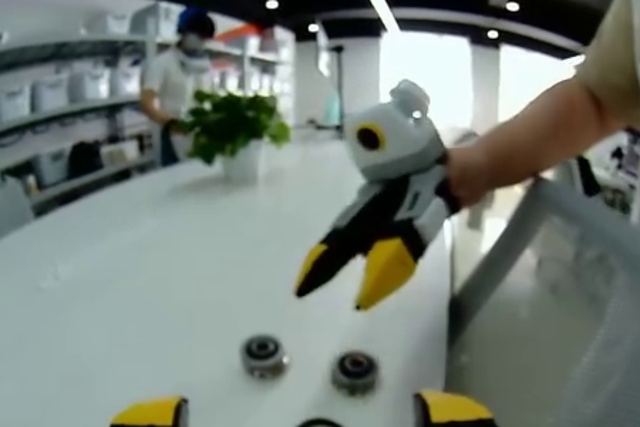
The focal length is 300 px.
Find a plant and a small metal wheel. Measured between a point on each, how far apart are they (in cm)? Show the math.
Plant: at (224, 123), depth: about 78.2 cm
Small metal wheel: at (265, 360), depth: about 25.3 cm
Difference in the image plane: about 50.4 cm
Depth difference = 78.2 - 25.3 = 52.9 cm
Straight-line distance = sqrt(difference in the image plane^2 + depth difference^2) = sqrt(50.4^2 + 52.9^2) = 73.1 cm
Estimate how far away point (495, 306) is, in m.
0.282
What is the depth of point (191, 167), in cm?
123.8
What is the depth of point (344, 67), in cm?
445.0
